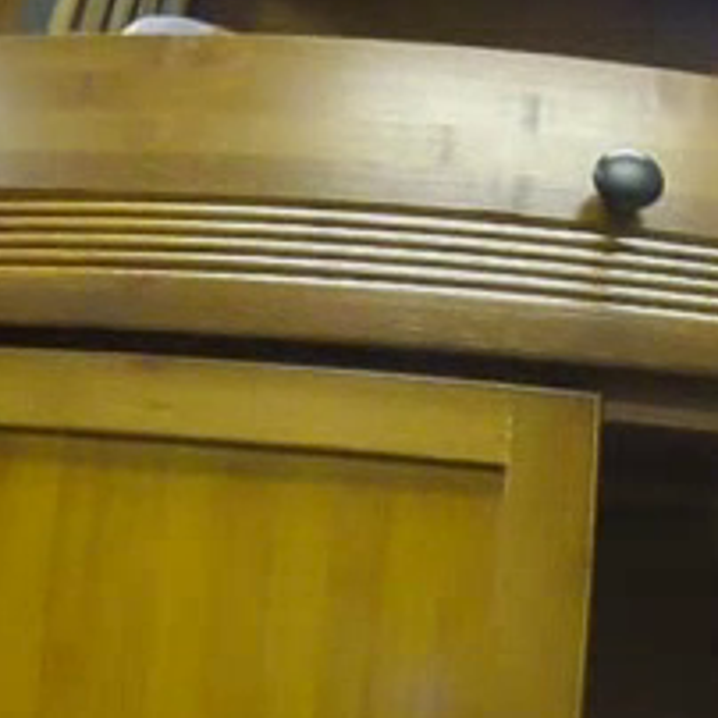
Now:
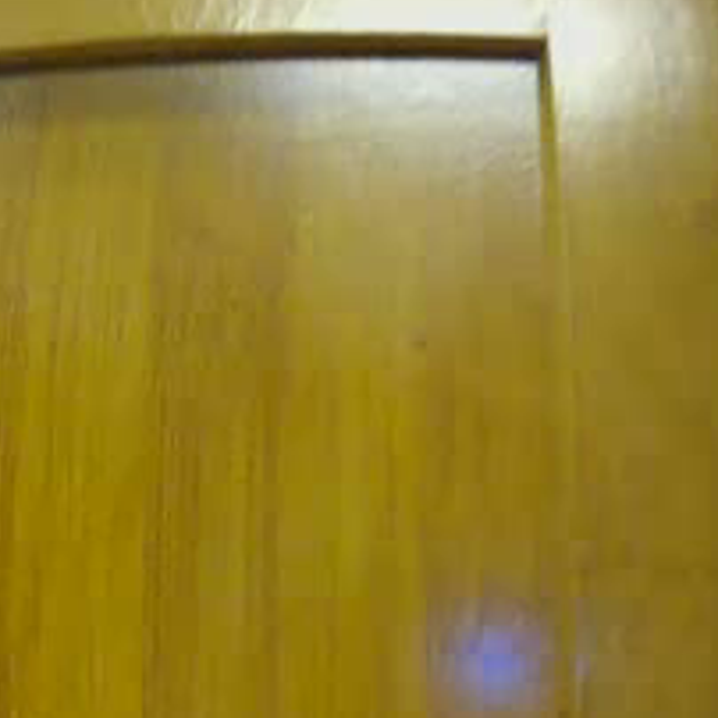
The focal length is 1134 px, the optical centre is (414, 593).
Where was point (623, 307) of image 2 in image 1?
[518, 598]
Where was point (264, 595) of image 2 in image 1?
[353, 709]
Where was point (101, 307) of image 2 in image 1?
[295, 580]
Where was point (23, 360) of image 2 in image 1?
[259, 600]
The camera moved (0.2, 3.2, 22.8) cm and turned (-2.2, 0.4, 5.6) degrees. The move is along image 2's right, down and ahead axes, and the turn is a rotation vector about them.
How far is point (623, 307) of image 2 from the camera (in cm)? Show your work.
In image 1: (518, 598)
Lens distortion: too large to triangulate
Estimated depth ~ 16.2 cm
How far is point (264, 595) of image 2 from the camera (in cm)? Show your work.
In image 1: (353, 709)
Lens distortion: too large to triangulate
Estimated depth ~ 15.7 cm
